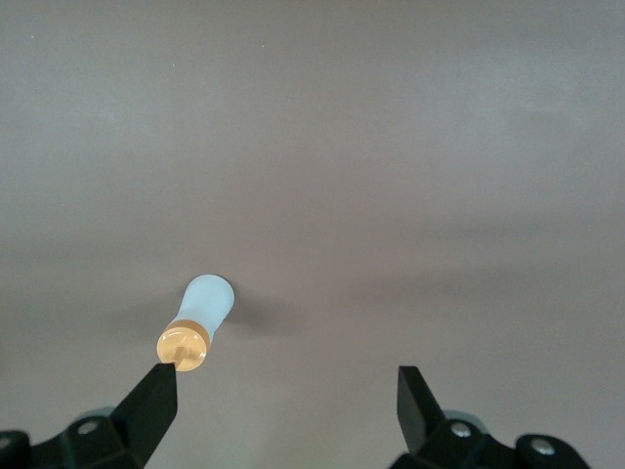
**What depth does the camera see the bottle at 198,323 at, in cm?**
Approx. 42.2 centimeters

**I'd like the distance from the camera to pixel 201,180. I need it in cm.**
Approx. 52.1 centimeters

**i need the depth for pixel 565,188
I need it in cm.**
Approx. 54.5 centimeters

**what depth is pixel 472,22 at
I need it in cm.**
Approx. 49.2 centimeters

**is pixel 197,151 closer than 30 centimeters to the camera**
No

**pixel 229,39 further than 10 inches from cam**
Yes

